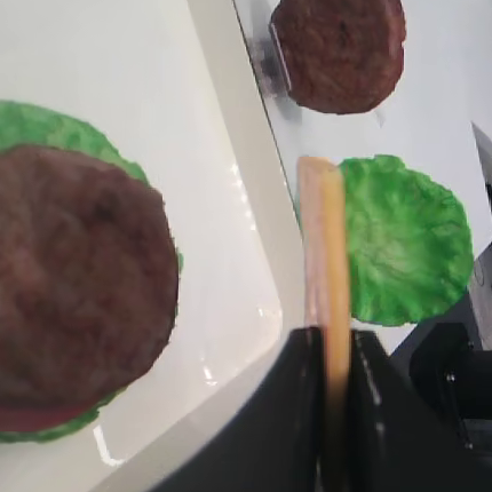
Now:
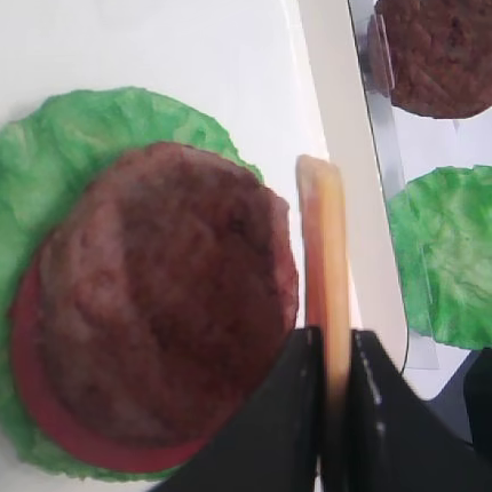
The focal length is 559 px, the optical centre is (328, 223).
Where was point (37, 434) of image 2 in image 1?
out of view
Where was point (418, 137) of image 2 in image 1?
[337, 134]
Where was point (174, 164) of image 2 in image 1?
[30, 162]
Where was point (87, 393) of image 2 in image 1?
out of view
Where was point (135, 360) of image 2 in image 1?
out of view
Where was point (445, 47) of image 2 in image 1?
[337, 49]
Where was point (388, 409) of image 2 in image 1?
on the gripper
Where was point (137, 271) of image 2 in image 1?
out of view
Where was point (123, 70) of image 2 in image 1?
[6, 86]
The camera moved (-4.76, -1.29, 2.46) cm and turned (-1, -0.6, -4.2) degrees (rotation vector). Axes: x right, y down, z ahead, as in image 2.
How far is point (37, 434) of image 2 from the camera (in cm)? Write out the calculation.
Match in image 1: out of view, so can't triangulate
Estimated depth ≈ 14.4 cm
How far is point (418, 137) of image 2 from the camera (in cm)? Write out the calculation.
Match in image 1: (337, 134)
Lens distortion: small
Without the rotation = (337, 134) rotated by (1, 0.6, 4.2) degrees = (350, 125)
Disparity in x = 350 - 418 = -68 px
Pixels from centre = 350 - 328 = 22 px
Depth = (focal length · move right - pixels from centre · move ahead) / disparity = (559 · (-4.76) - 22 · 2.46) / (-68) = (-2660.84 - 54.12) / (-68) = -2714.96 / (-68) = 39.9 cm
